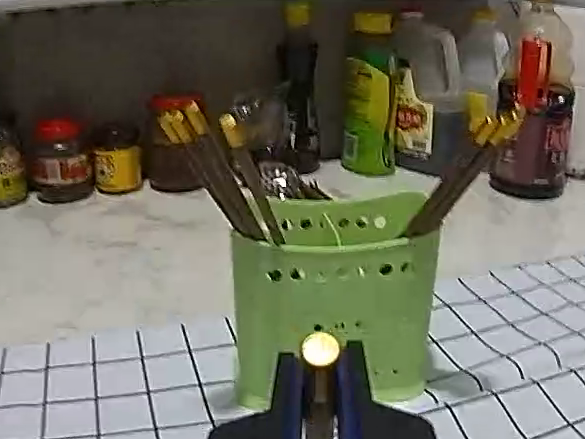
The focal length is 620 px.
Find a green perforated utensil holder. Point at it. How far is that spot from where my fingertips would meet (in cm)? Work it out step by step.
Where the fingertips would meet: at (311, 382), depth ≈ 13.1 cm
Green perforated utensil holder: at (332, 309), depth ≈ 40.0 cm
Ahead = object depth - fingertip depth = 40.0 - 13.1 = 26.9 cm
Right of the fingertips ≈ 1.3 cm
Down from the fingertips ≈ 2.2 cm
Distance = sqrt(ahead^2 + right^2 + down^2) = sqrt(26.9^2 + 1.3^2 + 2.2^2) = 27.0 cm
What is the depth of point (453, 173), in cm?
34.9
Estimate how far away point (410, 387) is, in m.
0.44
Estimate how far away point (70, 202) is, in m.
0.81
